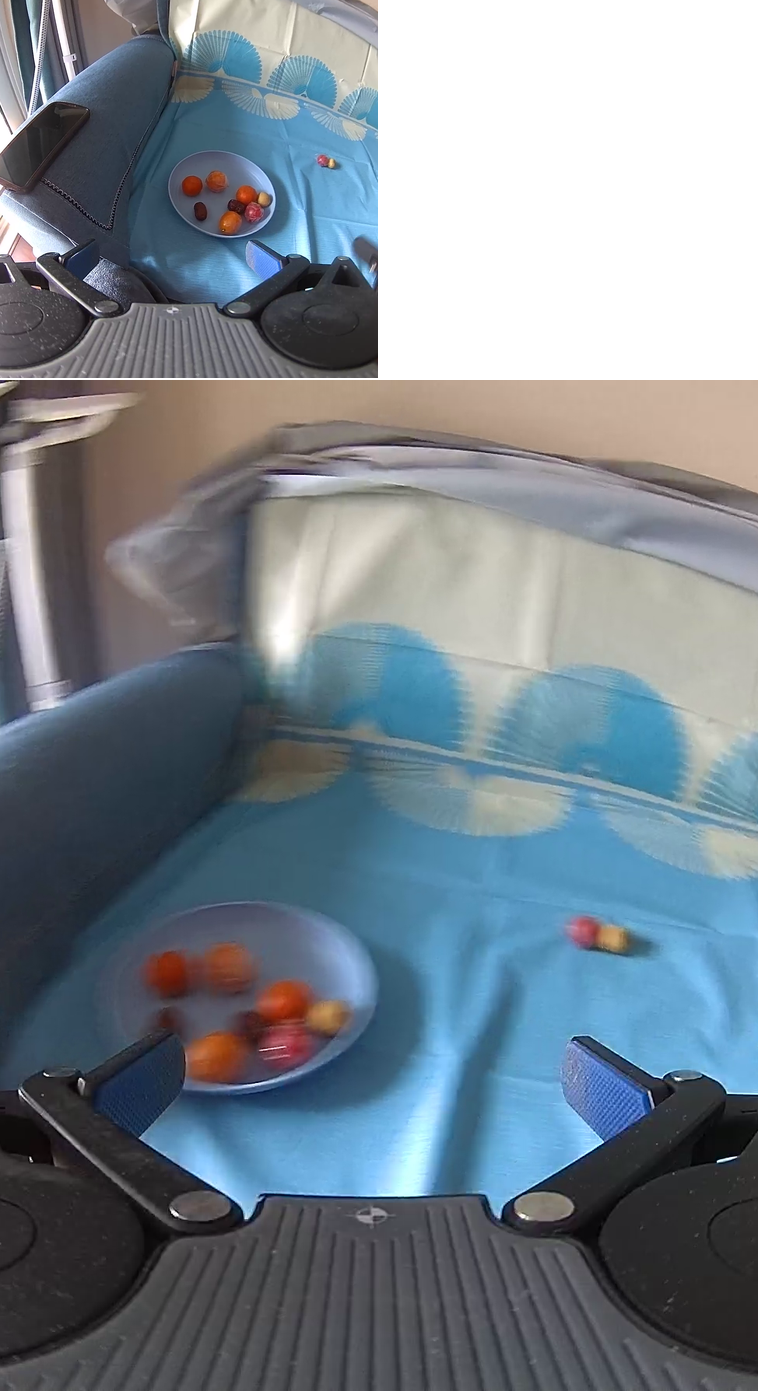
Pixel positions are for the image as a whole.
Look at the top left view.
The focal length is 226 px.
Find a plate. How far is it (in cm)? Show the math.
Position in the image: (181, 169)
Endpoints: (173, 169), (270, 218)
Size in pixels = √((270 − 173)² + (218 − 169)²) = 109 px
Real size ≈ 19.5 cm
Depth = focal length × real size / size in pixels = 226 × 19.5 / 109 = 40.4 cm
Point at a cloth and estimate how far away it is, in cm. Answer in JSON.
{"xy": [286, 172], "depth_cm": 45.5}
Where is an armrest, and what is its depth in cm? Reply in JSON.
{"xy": [108, 118], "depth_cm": 33.5}
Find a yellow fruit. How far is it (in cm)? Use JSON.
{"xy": [331, 163], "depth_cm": 45.6}
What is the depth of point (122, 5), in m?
0.532
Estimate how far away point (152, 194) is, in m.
0.392
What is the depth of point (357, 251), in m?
0.322
